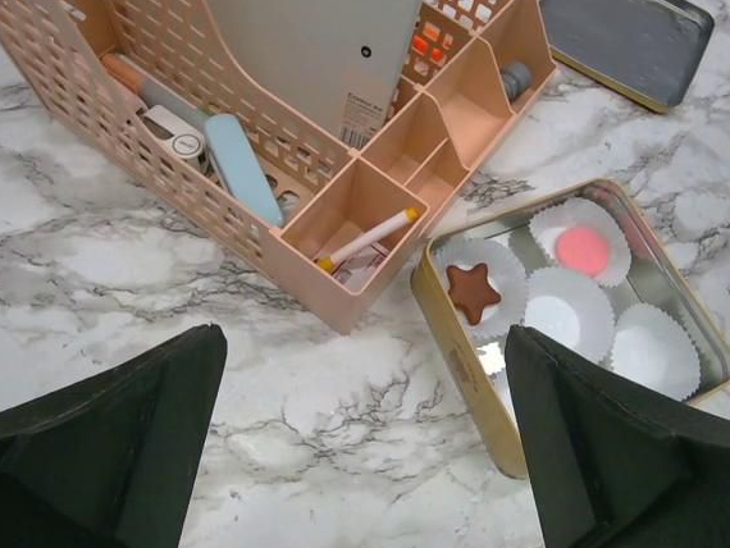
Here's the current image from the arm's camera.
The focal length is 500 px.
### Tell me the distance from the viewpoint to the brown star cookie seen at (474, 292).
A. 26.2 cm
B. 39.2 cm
B

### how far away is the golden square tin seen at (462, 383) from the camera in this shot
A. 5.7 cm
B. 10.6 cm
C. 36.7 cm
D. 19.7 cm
C

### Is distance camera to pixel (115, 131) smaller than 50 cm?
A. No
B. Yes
B

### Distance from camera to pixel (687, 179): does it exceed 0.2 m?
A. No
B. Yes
B

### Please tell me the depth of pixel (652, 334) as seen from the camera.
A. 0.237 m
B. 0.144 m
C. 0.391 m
C

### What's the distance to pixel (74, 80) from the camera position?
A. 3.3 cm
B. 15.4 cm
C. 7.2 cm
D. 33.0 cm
D

